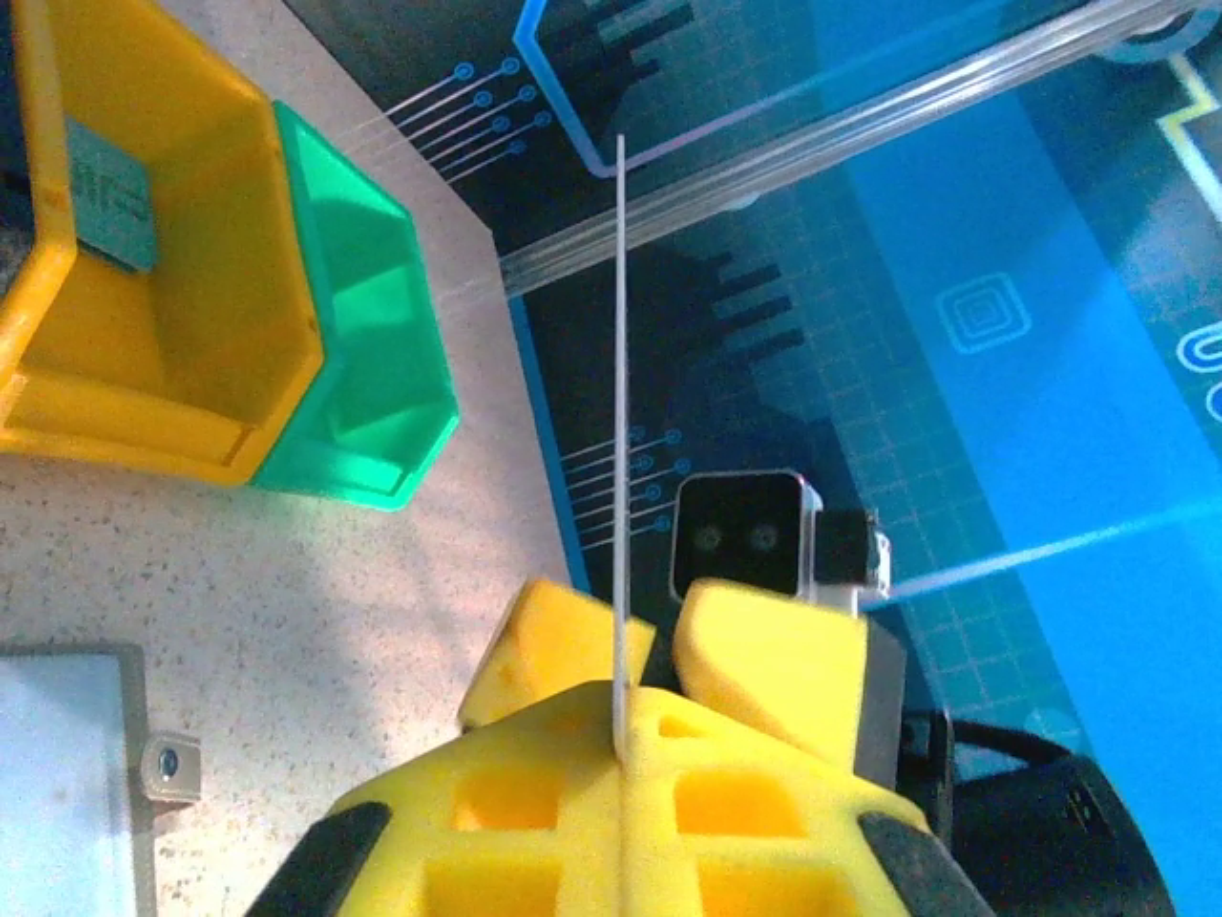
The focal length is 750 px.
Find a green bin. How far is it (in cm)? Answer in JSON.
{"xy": [365, 383], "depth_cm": 44.2}
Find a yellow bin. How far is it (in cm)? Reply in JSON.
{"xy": [174, 409], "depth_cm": 27.3}
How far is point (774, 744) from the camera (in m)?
0.074
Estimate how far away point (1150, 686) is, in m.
0.636
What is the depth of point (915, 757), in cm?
18.1
